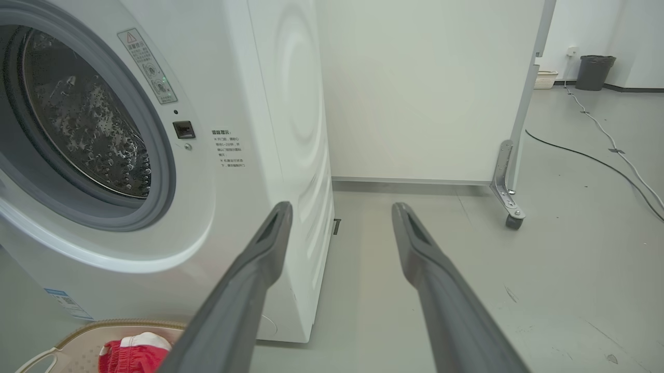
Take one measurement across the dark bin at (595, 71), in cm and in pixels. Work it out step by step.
Actual span ~ 23.7 cm
Edge pixels: (579, 69), (607, 74)
Span in pixels = sqrt((607 - 579)**2 + (74 - 69)**2) = 28 px
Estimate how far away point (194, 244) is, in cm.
37.7
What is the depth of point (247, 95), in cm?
25.1
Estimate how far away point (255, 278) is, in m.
0.071
